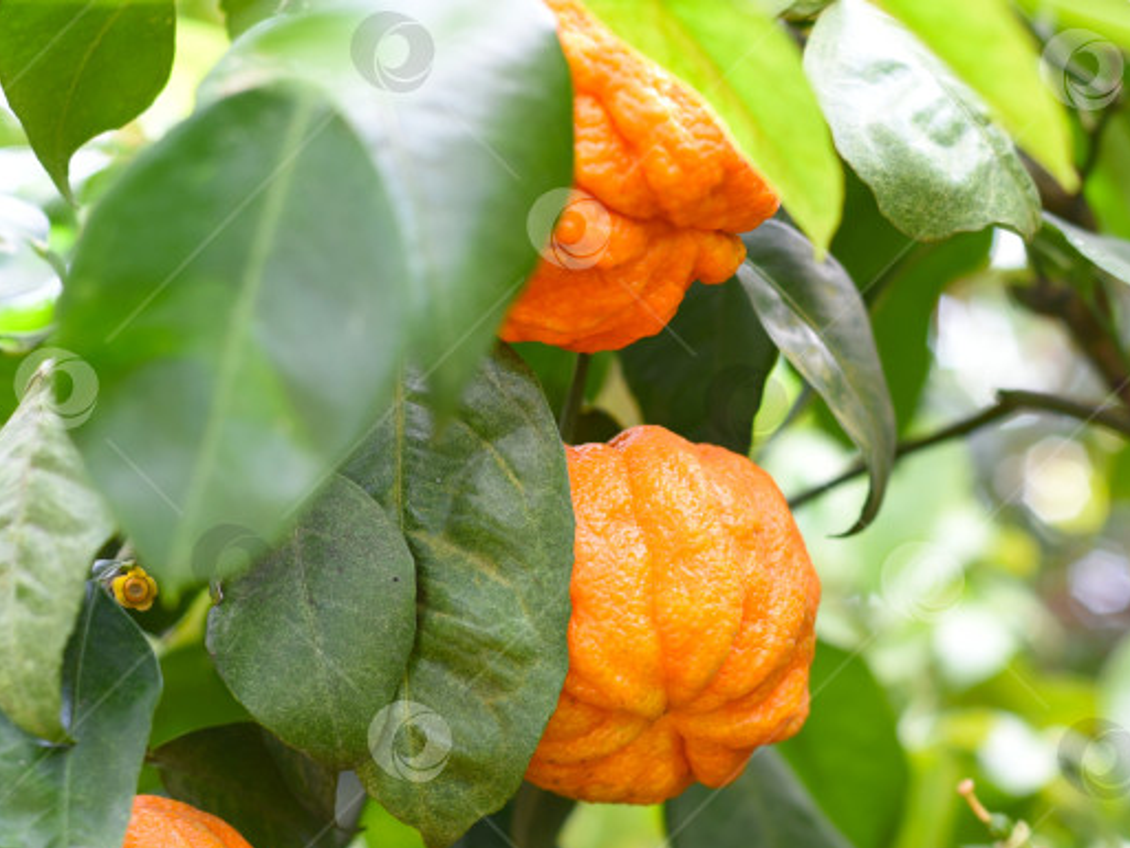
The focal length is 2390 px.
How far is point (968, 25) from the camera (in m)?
0.388
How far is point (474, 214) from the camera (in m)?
0.333
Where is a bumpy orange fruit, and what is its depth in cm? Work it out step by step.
Location: (675, 620)
Edges: (653, 800), (701, 448)
Size in pixels = √((701 - 653)² + (800 - 448)²) = 355 px
True size ≈ 6.8 cm
Distance = focal length × true size / size in pixels = 2390 × 6.8 / 355 = 45.8 cm
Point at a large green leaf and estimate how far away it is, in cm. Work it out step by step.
Location: (234, 324)
Edges: (177, 580), (287, 91)
Size in pixels = √((287 - 177)² + (580 - 91)²) = 501 px
True size ≈ 6.9 cm
Distance = focal length × true size / size in pixels = 2390 × 6.9 / 501 = 32.9 cm
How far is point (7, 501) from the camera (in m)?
0.398
